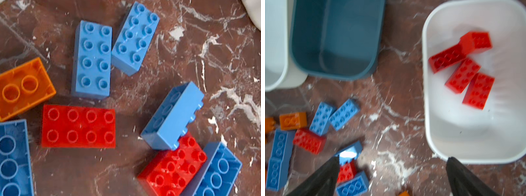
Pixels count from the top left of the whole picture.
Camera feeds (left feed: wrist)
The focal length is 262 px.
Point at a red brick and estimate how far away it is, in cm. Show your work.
Position in the image: (78, 126)
Opposite edges: (42, 126), (115, 127)
Size in pixels = √((115 - 42)² + (127 - 126)²) = 73 px
Physical size ≈ 6.3 cm
Depth = focal length × physical size / size in pixels = 262 × 6.3 / 73 = 22.6 cm
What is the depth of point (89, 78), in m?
0.228
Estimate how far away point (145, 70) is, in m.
0.275
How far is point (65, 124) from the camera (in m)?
0.216
